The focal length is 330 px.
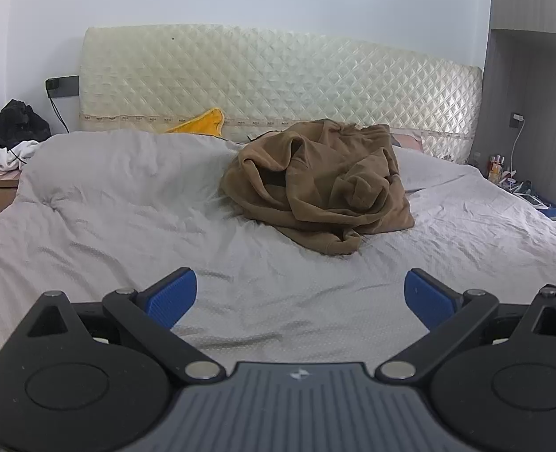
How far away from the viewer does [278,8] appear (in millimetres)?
1199

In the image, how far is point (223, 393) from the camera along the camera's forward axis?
58 millimetres

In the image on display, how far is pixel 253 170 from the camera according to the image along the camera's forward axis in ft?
2.75

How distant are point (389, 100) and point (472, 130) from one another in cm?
56.5

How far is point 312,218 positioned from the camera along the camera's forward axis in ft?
2.58

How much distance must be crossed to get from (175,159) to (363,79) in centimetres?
83.7

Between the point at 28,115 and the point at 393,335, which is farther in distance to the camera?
the point at 28,115

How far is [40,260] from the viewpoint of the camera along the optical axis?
61.1cm

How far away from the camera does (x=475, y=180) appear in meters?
1.18

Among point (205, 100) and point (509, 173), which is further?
point (509, 173)

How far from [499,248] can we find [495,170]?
3.326 ft

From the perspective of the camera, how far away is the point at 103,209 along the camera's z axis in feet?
2.73

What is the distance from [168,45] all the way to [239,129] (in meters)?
0.44

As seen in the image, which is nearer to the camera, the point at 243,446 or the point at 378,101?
the point at 243,446

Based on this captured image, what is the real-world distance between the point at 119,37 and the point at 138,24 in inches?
5.00

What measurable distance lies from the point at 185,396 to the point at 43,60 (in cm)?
163.8

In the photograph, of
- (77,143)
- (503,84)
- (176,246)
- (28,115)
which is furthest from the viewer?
(503,84)

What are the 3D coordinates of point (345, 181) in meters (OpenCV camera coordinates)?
(0.164, -0.109, 0.812)

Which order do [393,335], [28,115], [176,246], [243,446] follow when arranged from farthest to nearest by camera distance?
[28,115] > [176,246] > [393,335] > [243,446]

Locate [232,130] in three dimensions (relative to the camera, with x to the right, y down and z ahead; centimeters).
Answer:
(-18.1, -37.1, 128.1)

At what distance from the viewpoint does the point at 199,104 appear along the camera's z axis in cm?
121.5

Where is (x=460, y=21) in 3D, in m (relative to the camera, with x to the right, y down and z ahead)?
(0.932, -1.042, 1.316)

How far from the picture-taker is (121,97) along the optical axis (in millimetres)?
1146
